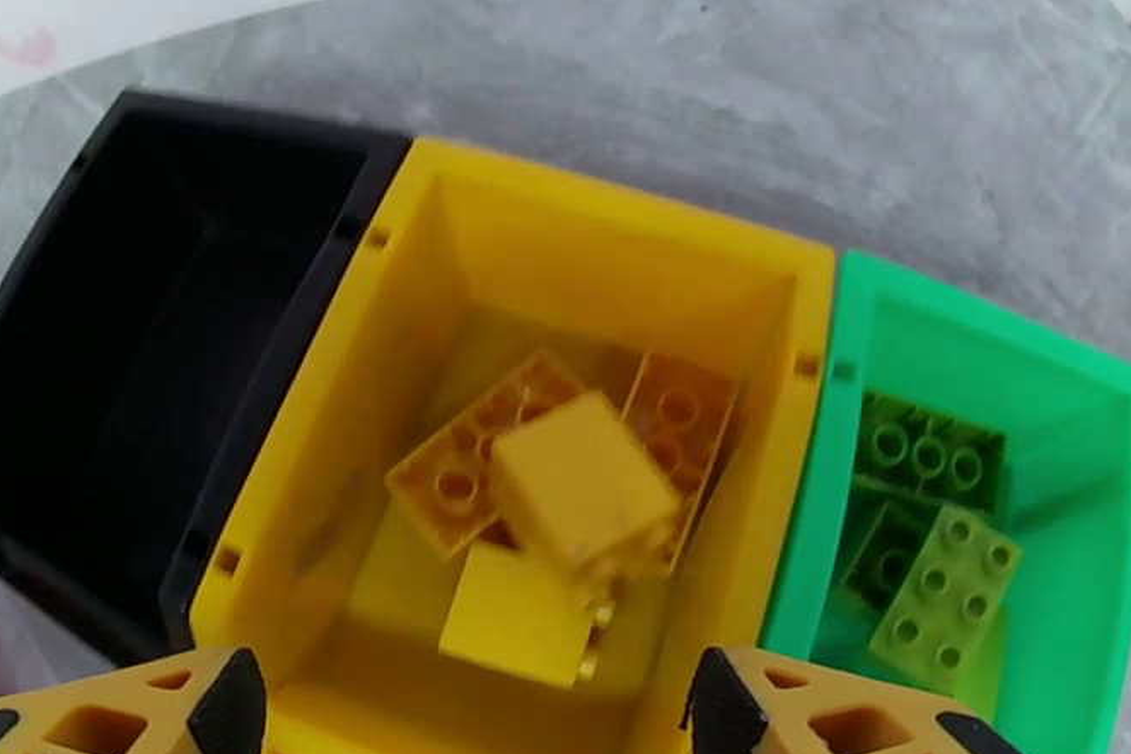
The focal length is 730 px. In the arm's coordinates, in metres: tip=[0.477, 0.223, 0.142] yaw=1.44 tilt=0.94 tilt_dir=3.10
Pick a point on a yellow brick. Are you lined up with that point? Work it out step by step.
Yellow brick: pixel (585, 487)
Going straight down, the gripper lands at: (527, 672)
Error right in the picture ≈ 0.017 m
Error up in the picture ≈ 0.046 m
Picture right, in the arm's axes = (cos(yaw), sin(yaw)) = (cos(1.44), sin(1.44)) = (0.130, 0.991)
Picture up, in the arm's axes = (-sin(yaw), cos(yaw)) = (-0.991, 0.130)
Move = error right × picture right + error up × picture up = 0.017 × (0.130, 0.991) + 0.046 × (-0.991, 0.130) = (-0.043, 0.023) m
New position = tip + move = (0.477, 0.223) + (-0.043, 0.023) = (0.434, 0.246) m
Distance to move = √((-0.043)² + 0.023²) = 0.049 m
Lined up (within 0.02 m)? 0.049 ≥ 0.02, so no
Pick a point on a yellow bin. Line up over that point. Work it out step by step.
Yellow bin: pixel (623, 208)
Going straight down, the gripper lands at: (527, 672)
Error right in the picture ≈ 0.032 m
Error up in the picture ≈ 0.112 m
Picture right, in the arm's axes = (cos(yaw), sin(yaw)) = (cos(1.44), sin(1.44)) = (0.130, 0.991)
Picture up, in the arm's axes = (-sin(yaw), cos(yaw)) = (-0.991, 0.130)
Move = error right × picture right + error up × picture up = 0.032 × (0.130, 0.991) + 0.112 × (-0.991, 0.130) = (-0.107, 0.046) m
New position = tip + move = (0.477, 0.223) + (-0.107, 0.046) = (0.370, 0.269) m
Distance to move = √((-0.107)² + 0.046²) = 0.116 m
Lined up to begin with (within 0.02 m)? 0.116 ≥ 0.02, so no
